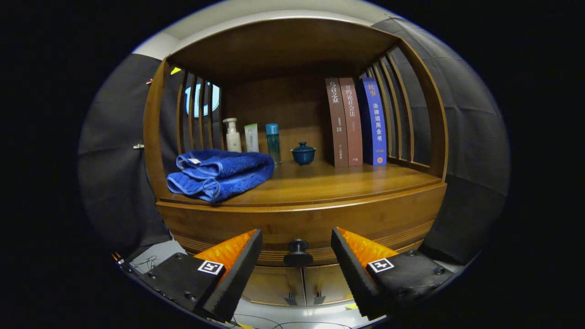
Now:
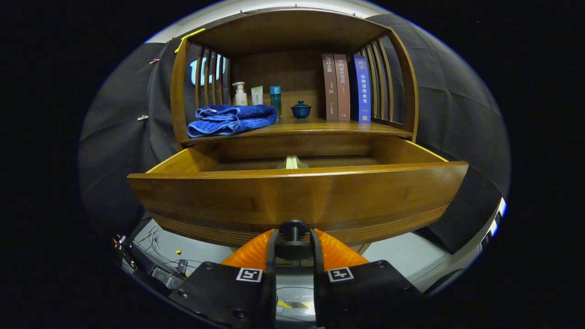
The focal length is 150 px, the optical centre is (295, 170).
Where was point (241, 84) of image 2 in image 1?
[232, 121]
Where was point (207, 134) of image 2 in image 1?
[187, 195]
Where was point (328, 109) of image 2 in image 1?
[337, 153]
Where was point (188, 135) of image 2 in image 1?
[169, 188]
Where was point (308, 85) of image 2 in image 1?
[311, 120]
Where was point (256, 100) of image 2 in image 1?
[250, 142]
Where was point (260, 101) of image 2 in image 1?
[255, 144]
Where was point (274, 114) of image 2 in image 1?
[270, 164]
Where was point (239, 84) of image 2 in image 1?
[230, 121]
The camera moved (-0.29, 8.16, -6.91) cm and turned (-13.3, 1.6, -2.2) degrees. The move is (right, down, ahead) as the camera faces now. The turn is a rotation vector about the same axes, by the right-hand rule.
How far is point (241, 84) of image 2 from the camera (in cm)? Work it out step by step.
Match in image 1: (232, 121)
Lens distortion: too large to triangulate
Depth by eye ~ 41.9 cm
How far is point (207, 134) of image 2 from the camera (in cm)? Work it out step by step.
Match in image 1: (187, 195)
Lens distortion: too large to triangulate
Depth by eye ~ 27.4 cm
